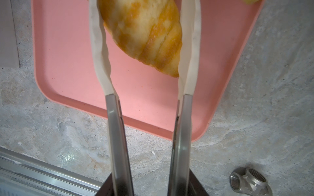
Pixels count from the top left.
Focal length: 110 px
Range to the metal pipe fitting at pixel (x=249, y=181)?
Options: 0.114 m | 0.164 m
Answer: 0.164 m
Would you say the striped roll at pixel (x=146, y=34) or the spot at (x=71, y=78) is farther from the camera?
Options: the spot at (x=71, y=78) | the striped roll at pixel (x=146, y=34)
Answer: the spot at (x=71, y=78)
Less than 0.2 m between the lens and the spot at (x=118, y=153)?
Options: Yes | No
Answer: Yes
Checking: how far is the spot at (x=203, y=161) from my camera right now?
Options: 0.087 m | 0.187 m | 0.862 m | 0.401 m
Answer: 0.187 m
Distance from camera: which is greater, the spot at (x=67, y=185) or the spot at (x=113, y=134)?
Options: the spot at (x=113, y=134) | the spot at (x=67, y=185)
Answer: the spot at (x=67, y=185)
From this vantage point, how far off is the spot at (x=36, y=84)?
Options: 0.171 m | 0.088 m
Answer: 0.171 m
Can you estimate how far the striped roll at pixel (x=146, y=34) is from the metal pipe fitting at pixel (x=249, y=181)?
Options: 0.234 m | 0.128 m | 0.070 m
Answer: 0.234 m
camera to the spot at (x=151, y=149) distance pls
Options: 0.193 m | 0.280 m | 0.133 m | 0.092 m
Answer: 0.193 m
